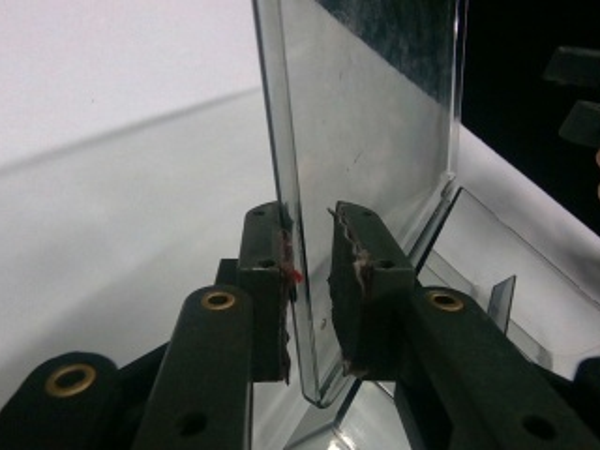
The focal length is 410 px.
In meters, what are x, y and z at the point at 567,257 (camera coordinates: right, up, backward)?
(0.234, -0.029, -0.373)

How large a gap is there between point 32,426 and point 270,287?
0.138ft

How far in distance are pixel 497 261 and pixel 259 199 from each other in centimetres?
14.8

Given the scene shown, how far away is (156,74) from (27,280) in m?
0.16

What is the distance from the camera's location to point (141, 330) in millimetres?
140

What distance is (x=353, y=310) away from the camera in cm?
8.0

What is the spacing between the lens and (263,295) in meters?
0.08

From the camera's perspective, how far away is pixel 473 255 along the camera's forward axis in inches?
10.08

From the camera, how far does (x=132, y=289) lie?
14.8 cm

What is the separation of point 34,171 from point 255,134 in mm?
129

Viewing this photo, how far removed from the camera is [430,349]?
0.206 ft

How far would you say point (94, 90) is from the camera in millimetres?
204

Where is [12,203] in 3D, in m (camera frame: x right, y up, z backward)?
(-0.108, 0.008, -0.144)

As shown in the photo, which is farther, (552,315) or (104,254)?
(552,315)

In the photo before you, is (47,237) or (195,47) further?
(195,47)

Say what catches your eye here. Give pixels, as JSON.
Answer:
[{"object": "lid", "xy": [370, 113]}]

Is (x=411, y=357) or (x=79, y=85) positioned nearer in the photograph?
(x=411, y=357)

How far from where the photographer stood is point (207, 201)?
7.68 inches
